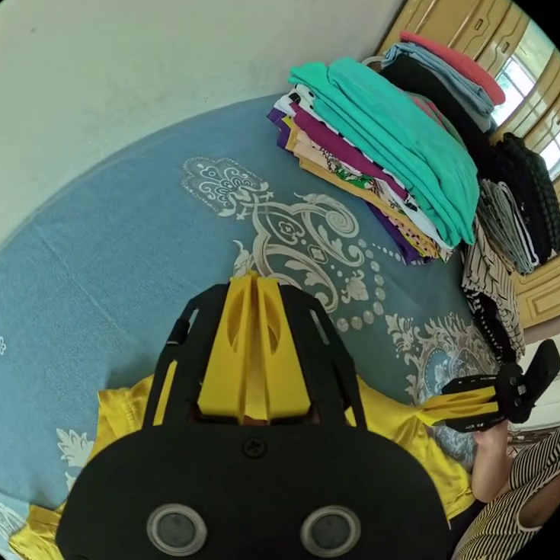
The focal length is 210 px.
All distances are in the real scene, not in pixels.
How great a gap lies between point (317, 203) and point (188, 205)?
187 mm

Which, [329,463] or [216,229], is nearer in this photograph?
[329,463]

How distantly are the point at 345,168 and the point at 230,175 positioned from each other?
0.17 meters

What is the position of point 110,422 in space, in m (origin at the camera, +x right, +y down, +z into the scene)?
(-0.153, 0.133, 0.130)

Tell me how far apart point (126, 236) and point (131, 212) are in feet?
0.12

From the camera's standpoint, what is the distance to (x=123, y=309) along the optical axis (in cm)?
18.1

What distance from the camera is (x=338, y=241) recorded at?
0.30 metres

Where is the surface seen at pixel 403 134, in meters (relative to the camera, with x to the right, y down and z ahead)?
(0.173, -0.196, 0.228)

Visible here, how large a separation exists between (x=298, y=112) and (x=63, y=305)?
1.310 feet

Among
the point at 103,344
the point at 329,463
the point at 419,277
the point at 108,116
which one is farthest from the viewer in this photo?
the point at 419,277

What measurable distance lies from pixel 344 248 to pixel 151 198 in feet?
0.90

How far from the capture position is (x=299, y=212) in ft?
0.98

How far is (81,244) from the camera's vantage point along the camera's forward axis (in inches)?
7.30

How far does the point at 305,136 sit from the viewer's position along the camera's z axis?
283 millimetres

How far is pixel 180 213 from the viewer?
238mm

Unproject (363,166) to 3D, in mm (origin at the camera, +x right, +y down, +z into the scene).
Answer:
(123, -161, 272)

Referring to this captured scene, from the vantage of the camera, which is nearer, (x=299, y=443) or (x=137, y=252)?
(x=299, y=443)

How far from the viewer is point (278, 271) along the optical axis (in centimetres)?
25.3

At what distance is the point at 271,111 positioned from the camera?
31.7 centimetres

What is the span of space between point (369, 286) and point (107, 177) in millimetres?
411

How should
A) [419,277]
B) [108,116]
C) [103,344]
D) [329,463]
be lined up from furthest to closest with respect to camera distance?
1. [419,277]
2. [108,116]
3. [103,344]
4. [329,463]

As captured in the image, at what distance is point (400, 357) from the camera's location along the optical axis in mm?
268
